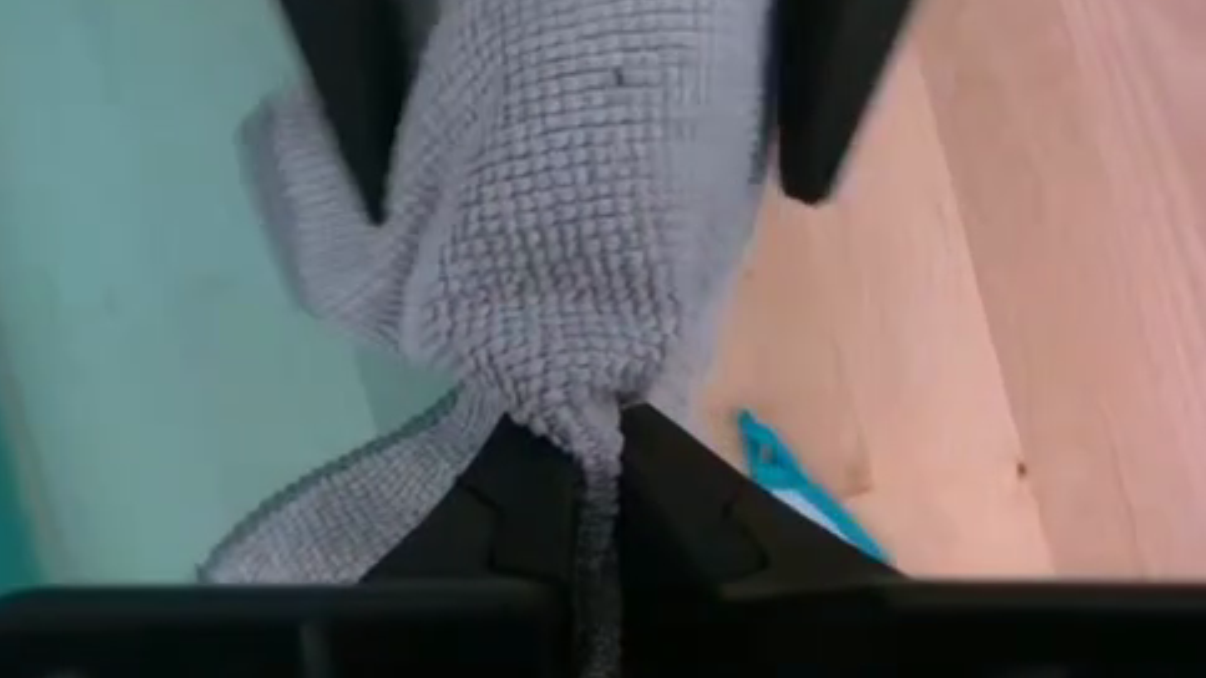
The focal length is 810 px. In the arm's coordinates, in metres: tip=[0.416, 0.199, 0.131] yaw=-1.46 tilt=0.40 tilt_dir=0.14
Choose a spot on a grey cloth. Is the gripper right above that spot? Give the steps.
Grey cloth: at (539, 275)
Where the gripper would land: (545, 371)
Error right in the picture: about -0.006 m
Error up in the picture: about 0.019 m
Picture right, in the arm's axes = (cos(yaw), sin(yaw)) = (cos(-1.46), sin(-1.46)) = (0.111, -0.994)
Picture up, in the arm's axes = (-sin(yaw), cos(yaw)) = (0.994, 0.111)
Move = error right * picture right + error up * picture up = -0.006 * (0.111, -0.994) + 0.019 * (0.994, 0.111) = (0.018, 0.008) m
Target = tip + move = (0.416, 0.199) + (0.018, 0.008) = (0.434, 0.207) m
Length of the move = sqrt(0.018^2 + 0.008^2) = 0.01970 m
Lined up (within 0.02 m)? 0.01970 < 0.02, so yes
